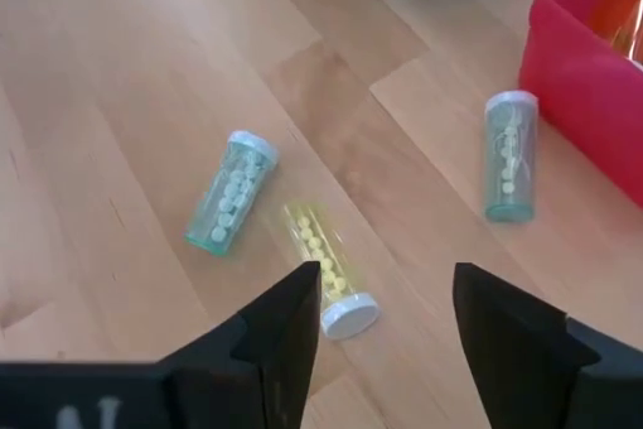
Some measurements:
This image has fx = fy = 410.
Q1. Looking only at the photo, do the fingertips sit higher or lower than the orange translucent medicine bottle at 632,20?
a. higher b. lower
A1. b.

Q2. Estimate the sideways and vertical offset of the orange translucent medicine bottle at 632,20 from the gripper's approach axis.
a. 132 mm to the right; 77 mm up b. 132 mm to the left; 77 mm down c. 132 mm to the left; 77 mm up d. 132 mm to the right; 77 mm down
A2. a.

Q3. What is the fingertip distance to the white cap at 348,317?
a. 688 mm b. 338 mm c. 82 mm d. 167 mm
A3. c.

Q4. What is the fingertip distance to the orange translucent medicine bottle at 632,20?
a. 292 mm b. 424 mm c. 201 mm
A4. c.

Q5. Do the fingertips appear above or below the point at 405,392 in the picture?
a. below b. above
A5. b.

